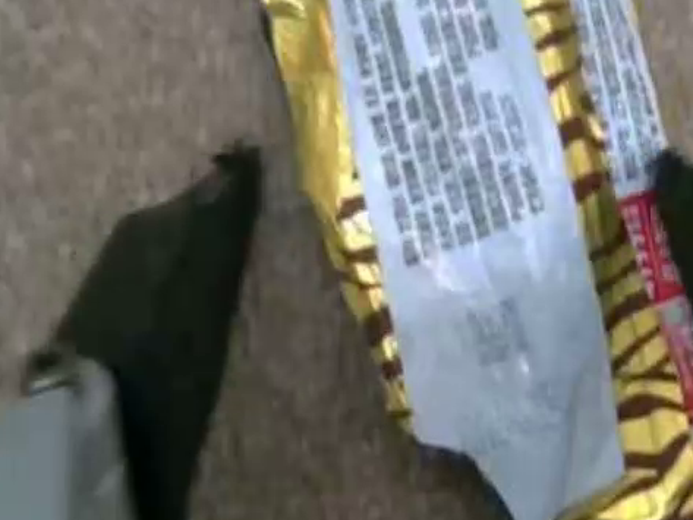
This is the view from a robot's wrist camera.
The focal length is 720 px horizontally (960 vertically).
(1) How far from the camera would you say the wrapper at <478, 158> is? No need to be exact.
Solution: 5 in
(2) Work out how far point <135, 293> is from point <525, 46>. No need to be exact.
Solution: 3 in
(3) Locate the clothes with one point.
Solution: clothes not visible
